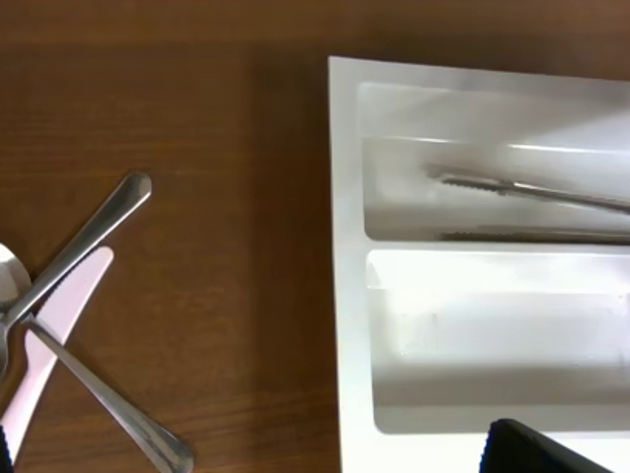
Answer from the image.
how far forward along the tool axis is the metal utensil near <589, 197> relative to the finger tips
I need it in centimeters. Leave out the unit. 26.6
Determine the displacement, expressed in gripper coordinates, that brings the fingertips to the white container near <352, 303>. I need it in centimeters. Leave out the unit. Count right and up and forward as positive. [5.4, -5.8, 15.8]
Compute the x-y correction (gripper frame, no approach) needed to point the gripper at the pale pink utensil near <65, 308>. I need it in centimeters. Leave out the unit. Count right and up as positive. [-10.7, -7.5]
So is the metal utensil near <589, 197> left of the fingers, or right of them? right
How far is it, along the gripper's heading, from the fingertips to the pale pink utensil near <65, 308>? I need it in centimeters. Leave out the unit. 18.2
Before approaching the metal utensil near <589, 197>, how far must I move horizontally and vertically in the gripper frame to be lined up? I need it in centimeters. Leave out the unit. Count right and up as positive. [23.7, -3.4]
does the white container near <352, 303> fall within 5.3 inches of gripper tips no
